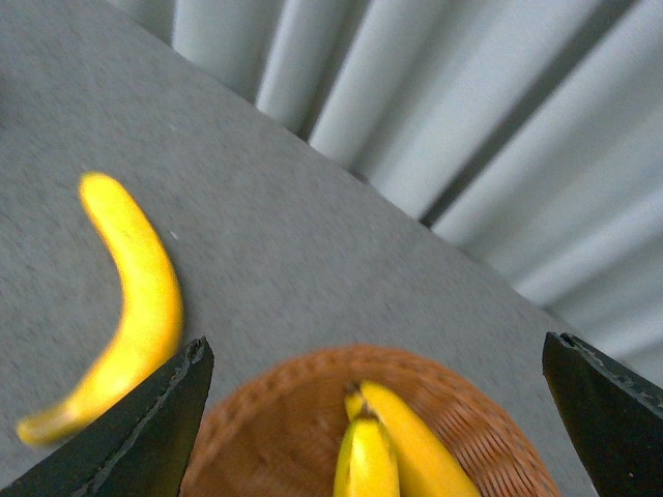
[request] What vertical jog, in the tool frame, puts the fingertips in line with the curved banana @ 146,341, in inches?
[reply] Down by 4.1 in
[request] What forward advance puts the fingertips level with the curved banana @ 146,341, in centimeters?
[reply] ~11.6 cm
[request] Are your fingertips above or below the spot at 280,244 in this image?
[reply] Below
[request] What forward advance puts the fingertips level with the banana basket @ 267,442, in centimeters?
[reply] ~8.8 cm
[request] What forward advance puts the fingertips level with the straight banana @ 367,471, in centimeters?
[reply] ~5.7 cm
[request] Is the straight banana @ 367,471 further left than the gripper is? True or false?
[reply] False
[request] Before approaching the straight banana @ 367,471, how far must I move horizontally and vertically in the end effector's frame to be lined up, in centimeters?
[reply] Right by 1.1 cm, then down by 14.4 cm
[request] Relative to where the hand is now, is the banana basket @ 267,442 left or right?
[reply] Left
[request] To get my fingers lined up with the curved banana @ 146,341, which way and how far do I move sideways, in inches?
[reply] Left by 4.8 in
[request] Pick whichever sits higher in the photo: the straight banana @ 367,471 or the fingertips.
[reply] The fingertips
